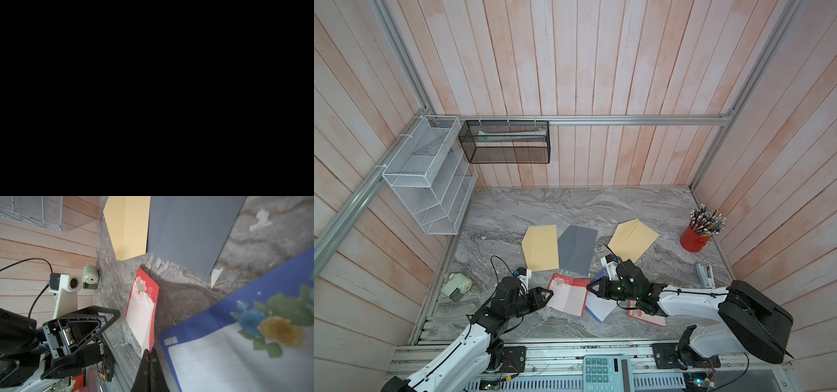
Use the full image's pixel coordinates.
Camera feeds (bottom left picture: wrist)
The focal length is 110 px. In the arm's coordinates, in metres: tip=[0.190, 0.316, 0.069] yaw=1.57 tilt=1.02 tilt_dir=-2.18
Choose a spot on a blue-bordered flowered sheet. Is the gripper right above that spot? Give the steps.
Blue-bordered flowered sheet: pixel (221, 357)
Spot straight below the gripper: (189, 340)
Error right in the image ≈ 0.033 m
Error up in the image ≈ -0.006 m
Image right, in the arm's axes = (cos(yaw), sin(yaw)) = (cos(1.57), sin(1.57)) = (0.001, 1.000)
Image up, in the arm's axes = (-sin(yaw), cos(yaw)) = (-1.000, 0.001)
Move = error right × image right + error up × image up = 0.033 × (0.001, 1.000) + (-0.006) × (-1.000, 0.001) = (0.006, 0.033) m
Goal = tip + move = (0.190, 0.316) + (0.006, 0.033) = (0.196, 0.349) m
Distance to move = √(0.006² + 0.033²) = 0.034 m
Lined up (within 0.02 m)? 0.034 ≥ 0.02, so no
